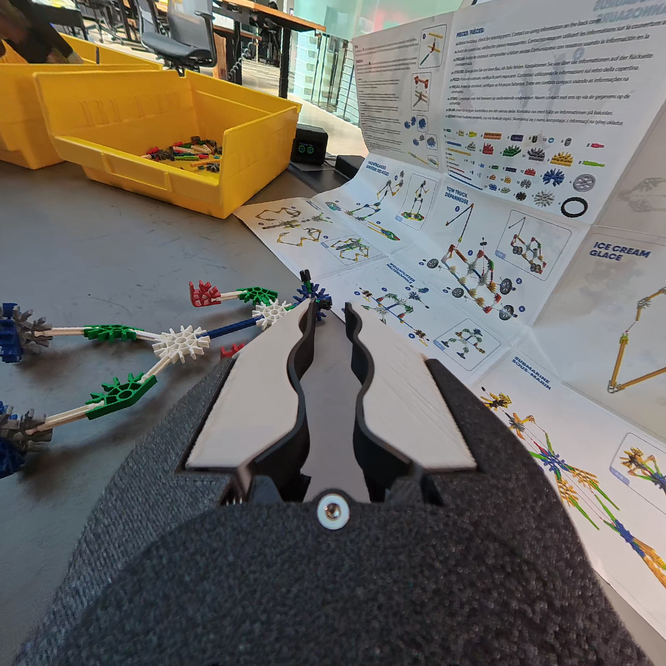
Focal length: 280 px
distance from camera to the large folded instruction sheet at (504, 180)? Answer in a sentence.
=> Along the camera's viewing axis, the large folded instruction sheet at (504, 180) is 28.4 cm out.
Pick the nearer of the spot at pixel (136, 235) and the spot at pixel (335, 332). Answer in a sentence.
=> Measured from the camera, the closer of the spot at pixel (136, 235) and the spot at pixel (335, 332) is the spot at pixel (335, 332).
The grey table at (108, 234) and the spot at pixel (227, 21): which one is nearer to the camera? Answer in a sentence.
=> In the depth comparison of the grey table at (108, 234) and the spot at pixel (227, 21), the closer one is the grey table at (108, 234).
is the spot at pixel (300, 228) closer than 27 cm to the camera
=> no
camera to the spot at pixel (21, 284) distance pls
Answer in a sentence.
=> From where the picture was taken, the spot at pixel (21, 284) is about 23.0 cm away.
